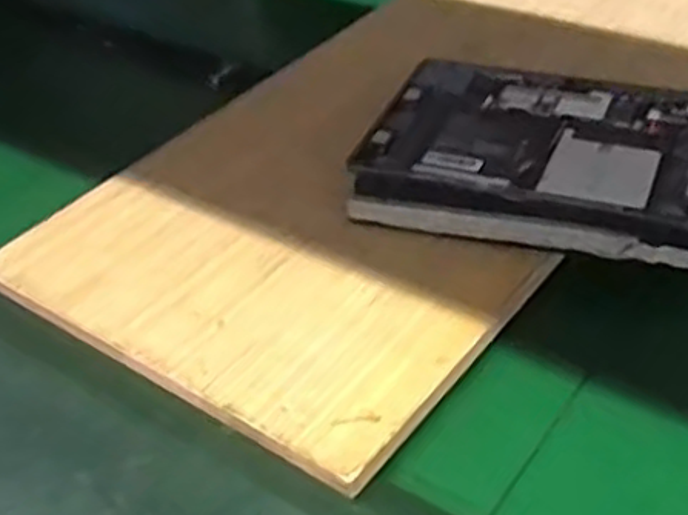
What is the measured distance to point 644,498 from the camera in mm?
504

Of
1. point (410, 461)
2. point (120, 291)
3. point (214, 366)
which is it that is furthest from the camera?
point (120, 291)

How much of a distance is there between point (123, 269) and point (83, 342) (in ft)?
0.215

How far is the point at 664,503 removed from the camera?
50.2cm

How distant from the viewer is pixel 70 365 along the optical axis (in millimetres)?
611

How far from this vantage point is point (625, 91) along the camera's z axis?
0.715 m

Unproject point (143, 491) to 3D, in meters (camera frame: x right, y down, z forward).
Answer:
(-0.115, 0.134, 0.543)

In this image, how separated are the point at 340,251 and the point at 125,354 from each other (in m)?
0.160

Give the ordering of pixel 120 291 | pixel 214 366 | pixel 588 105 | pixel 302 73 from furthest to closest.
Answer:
pixel 302 73, pixel 588 105, pixel 120 291, pixel 214 366

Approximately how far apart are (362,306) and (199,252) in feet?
0.428

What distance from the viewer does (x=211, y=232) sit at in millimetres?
672

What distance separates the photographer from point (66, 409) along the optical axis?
59.5 centimetres

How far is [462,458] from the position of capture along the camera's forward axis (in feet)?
1.700

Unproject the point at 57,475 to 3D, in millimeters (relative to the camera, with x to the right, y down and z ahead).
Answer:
(-172, 131, 571)

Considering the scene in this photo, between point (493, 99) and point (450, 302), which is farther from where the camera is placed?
point (493, 99)

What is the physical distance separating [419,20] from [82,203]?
1.177ft

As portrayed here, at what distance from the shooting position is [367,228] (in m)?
0.658

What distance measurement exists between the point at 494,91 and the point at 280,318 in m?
0.272

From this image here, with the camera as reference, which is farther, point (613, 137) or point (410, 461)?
point (613, 137)

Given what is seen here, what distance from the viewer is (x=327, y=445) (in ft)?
1.699

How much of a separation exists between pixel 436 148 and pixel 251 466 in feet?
0.930

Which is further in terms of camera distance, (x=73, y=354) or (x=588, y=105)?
(x=588, y=105)

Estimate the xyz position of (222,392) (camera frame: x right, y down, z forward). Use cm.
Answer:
(-7.2, 8.1, 55.9)
